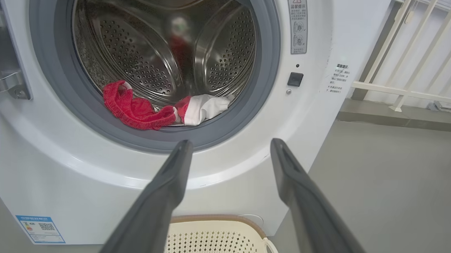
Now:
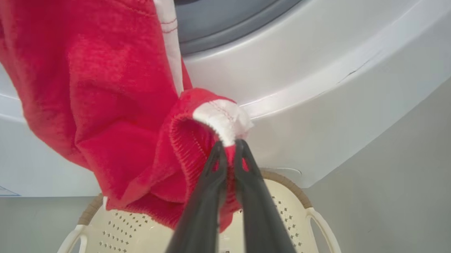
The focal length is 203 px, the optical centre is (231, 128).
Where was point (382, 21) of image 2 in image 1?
[283, 137]
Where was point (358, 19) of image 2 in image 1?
[274, 136]
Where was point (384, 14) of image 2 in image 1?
[283, 134]
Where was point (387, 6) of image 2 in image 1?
[283, 131]
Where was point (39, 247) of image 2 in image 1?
out of view
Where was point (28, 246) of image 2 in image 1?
out of view
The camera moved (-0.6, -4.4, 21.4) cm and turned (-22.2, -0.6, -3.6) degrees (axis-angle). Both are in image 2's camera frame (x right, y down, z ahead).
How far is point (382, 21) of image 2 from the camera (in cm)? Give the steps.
Same point in image 1: (283, 137)
Lens distortion: too large to triangulate
Depth ≈ 14.2 cm
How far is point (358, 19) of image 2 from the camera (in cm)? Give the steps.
Same point in image 1: (274, 136)
Lens distortion: small
With the camera's turn undone = (274, 136) rotated by (22.2, 0.6, 3.6) degrees = (281, 57)
Disparity in x = 281 - 358 = -77 px
Pixels from centre = 281 - 231 = 50 px
Depth = (focal length * move right - pixels from centre * move ahead) / disparity = (203 * (-0.6) - 50 * 21.4) / (-77) = (-121.8 - 1070) / (-77) = -1191.8 / (-77) = 15.5 cm
